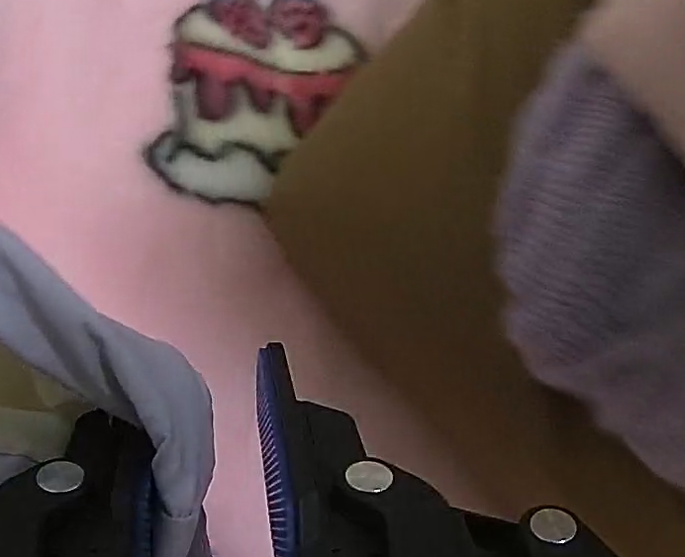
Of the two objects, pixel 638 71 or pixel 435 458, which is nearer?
pixel 638 71

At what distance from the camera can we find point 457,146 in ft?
0.551

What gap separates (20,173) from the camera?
17.2 centimetres

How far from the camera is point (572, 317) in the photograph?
0.148 m

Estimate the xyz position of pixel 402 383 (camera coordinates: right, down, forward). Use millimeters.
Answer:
(21, 35, 203)

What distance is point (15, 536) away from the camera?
62 millimetres

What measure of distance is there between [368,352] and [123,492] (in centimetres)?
13.3

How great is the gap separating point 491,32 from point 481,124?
0.033 m

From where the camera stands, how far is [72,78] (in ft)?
0.610

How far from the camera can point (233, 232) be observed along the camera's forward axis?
0.201 m

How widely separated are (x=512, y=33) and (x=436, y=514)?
145 mm

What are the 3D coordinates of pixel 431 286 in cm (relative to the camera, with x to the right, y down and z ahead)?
(2.6, 0.3, 17.8)

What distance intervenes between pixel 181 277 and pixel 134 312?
19 millimetres

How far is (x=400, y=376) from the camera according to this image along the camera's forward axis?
0.663ft

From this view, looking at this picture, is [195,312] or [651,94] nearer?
[651,94]

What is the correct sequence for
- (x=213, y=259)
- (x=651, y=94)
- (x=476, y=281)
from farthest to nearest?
(x=213, y=259)
(x=476, y=281)
(x=651, y=94)

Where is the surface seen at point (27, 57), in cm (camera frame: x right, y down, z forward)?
(-10.6, -7.6, 17.9)

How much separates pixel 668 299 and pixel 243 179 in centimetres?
14.2

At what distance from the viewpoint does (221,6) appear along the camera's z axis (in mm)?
220

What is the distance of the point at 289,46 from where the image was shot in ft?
0.754

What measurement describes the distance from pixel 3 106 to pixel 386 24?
0.550 ft

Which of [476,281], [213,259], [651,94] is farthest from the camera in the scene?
[213,259]
